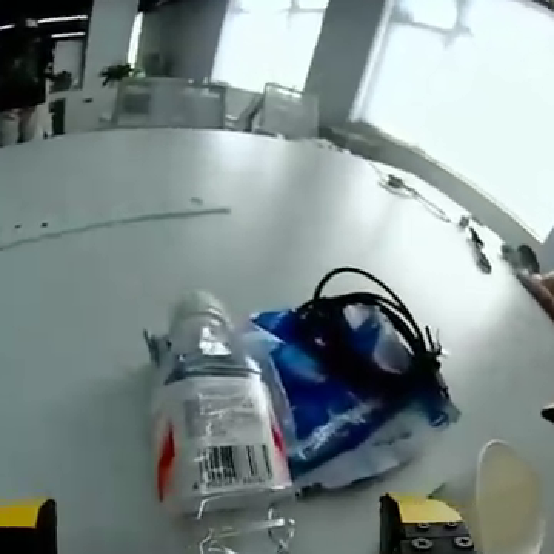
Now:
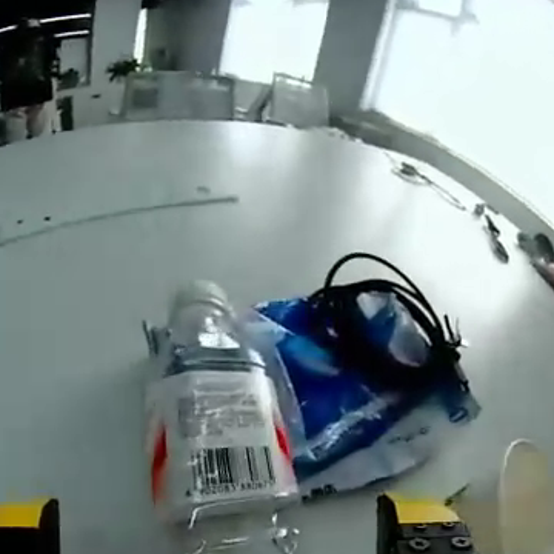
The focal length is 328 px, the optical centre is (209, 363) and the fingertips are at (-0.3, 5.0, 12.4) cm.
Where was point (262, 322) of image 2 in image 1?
[256, 332]
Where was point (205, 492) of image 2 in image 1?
[211, 485]
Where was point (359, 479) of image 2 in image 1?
[346, 478]
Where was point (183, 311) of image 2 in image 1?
[185, 321]
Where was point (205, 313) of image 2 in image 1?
[204, 323]
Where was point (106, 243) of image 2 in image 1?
[104, 252]
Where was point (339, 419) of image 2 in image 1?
[327, 422]
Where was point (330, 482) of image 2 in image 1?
[319, 481]
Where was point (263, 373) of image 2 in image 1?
[259, 379]
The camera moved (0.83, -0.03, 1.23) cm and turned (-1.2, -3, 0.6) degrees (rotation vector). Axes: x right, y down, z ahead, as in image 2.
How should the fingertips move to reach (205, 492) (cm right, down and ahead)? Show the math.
In image 1: (211, 485)
Lens distortion: small
Corrected for the turn = (211, 485) rotated by (1.2, 3, -0.6) degrees = (229, 477)
Parallax in x = 229 - 205 = 24 px
Pixels from centre = 229 - 209 = 20 px
Depth = (focal length * move right - pixels from centre * move ahead) / parallax = (328 * 0.83 - 20 * 1.23) / 24 = (272.24 - 24.6) / 24 = 247.64 / 24 = 10.3 cm
Right of the camera ≈ -0.1 cm
Down from the camera ≈ 4.3 cm
From the fingertips = (right, down, depth) - fingertips = (-0.1, 4.3, 10.3) - (-0.3, 5.0, 12.4) = (0.2, -0.7, -2.1) cm
Is that point where the fingertips would close? yes
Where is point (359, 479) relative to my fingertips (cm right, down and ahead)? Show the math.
In image 1: (346, 478)
Lens distortion: too large to triangulate
Depth ≈ 15.1 cm
Right of the camera ≈ 7.9 cm
Down from the camera ≈ 6.0 cm
From the fingertips = (right, down, depth) - fingertips = (7.9, 6.0, 15.1) - (-0.3, 5.0, 12.4) = (8.2, 1.0, 2.7) cm
Is that point where the fingertips would close? no
